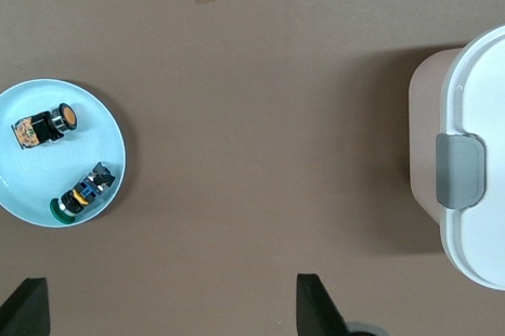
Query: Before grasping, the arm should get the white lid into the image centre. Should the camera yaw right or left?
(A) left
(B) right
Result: B
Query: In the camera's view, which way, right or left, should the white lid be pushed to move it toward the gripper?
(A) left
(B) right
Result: A
